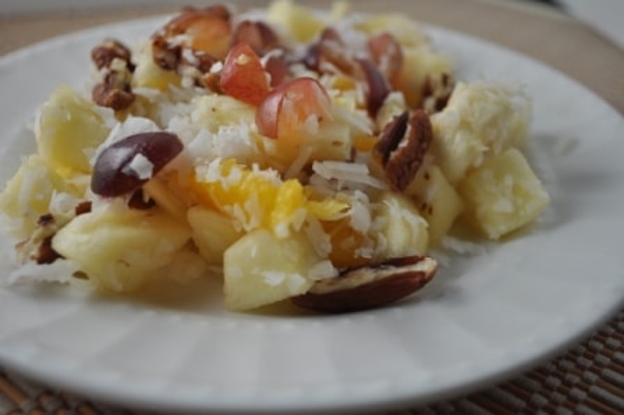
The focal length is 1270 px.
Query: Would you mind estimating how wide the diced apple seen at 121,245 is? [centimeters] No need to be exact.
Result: 2 cm
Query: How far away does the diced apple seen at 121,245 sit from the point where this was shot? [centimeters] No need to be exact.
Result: 26 cm
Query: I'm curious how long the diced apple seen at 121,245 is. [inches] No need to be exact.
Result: 1 in
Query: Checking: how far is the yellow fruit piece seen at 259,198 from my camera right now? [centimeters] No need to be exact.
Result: 26 cm
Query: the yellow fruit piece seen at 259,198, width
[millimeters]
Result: 13 mm
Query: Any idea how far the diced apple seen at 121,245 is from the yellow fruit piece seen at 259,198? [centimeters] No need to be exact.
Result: 3 cm
